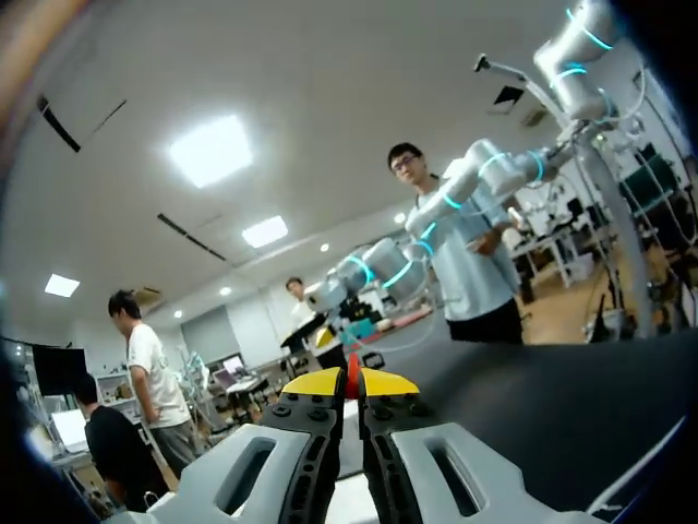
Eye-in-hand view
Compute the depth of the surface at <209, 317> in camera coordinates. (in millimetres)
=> Roughly 4888 mm
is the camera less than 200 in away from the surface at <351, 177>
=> Yep
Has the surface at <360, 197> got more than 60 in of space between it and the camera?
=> Yep
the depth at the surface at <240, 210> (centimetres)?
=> Roughly 247.5 cm
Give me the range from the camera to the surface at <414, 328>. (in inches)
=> Roughly 69.9 in
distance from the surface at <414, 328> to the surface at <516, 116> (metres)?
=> Roughly 3.826 m
